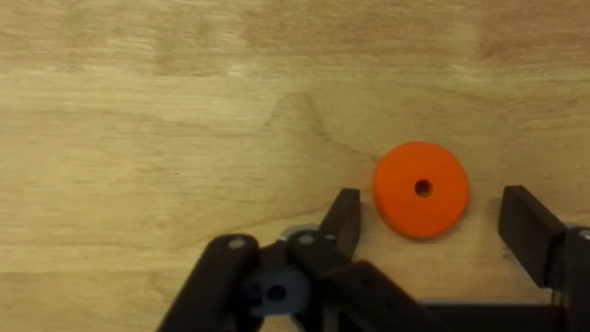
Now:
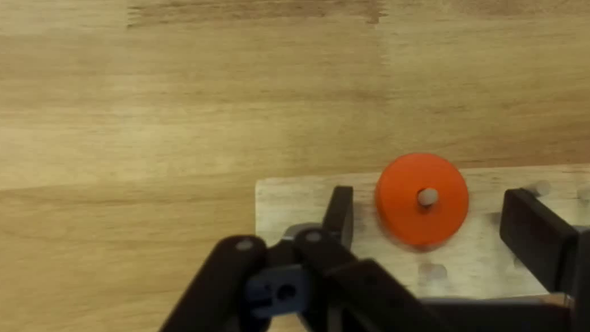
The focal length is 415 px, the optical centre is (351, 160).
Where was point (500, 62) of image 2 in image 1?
out of view
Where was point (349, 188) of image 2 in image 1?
moved
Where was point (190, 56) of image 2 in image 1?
hidden
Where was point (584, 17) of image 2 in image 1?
out of view
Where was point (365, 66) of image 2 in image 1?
out of view
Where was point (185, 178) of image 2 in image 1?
out of view
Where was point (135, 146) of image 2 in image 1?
out of view
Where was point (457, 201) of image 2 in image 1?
moved
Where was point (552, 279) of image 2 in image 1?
on the gripper
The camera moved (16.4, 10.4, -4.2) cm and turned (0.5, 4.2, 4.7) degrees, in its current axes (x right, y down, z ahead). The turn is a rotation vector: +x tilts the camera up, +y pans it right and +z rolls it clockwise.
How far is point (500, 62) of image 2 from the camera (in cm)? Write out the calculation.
Match in image 1: out of view, so can't triangulate
Estimated depth ≈ 23.3 cm
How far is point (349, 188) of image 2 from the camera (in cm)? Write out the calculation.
Match in image 1: it moved, so can't triangulate
Estimated depth ≈ 18.1 cm
